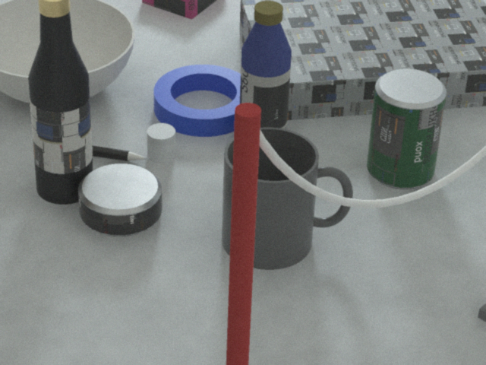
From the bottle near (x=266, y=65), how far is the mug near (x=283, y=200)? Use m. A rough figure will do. Estimated: 0.2 meters.
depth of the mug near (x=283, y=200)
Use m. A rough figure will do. Estimated at 1.3 meters.
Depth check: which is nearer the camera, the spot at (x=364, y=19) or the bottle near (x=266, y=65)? The bottle near (x=266, y=65), I think.
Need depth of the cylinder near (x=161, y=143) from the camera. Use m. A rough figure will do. Maybe 1.4 meters.
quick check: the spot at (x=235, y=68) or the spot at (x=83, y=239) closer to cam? The spot at (x=83, y=239) is in front.
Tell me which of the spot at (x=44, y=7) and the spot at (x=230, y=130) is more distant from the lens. The spot at (x=230, y=130).
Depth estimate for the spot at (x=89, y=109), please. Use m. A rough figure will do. Roughly 1.3 meters from the viewpoint.
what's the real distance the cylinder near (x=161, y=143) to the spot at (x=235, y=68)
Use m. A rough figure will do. Just about 0.2 meters.
